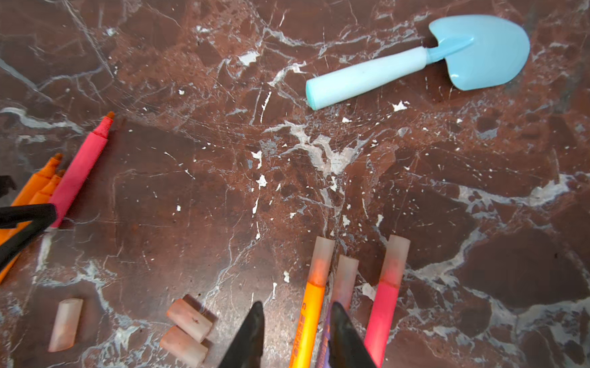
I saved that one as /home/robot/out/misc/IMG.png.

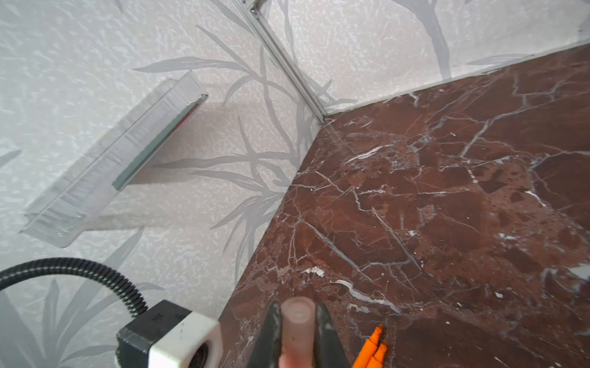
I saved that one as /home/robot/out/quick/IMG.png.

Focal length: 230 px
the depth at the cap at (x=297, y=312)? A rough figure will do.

around 8 centimetres

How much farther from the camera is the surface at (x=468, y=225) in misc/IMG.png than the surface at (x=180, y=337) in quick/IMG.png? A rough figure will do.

7 centimetres

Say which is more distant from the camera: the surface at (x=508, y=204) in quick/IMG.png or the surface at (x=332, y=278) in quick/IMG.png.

the surface at (x=332, y=278) in quick/IMG.png

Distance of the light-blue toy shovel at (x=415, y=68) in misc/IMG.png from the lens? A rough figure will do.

around 19 centimetres

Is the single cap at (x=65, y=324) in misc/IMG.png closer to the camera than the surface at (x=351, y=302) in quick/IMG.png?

yes

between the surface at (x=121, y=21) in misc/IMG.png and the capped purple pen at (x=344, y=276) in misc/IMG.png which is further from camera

the surface at (x=121, y=21) in misc/IMG.png

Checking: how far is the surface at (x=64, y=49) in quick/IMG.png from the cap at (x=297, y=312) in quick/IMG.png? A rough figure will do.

around 60 centimetres

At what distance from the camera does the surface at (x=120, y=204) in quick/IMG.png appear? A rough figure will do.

around 47 centimetres

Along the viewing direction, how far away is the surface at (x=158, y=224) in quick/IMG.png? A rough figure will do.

around 52 centimetres

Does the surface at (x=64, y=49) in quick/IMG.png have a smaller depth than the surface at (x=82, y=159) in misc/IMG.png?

no

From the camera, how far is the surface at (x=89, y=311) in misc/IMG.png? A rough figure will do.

around 21 centimetres

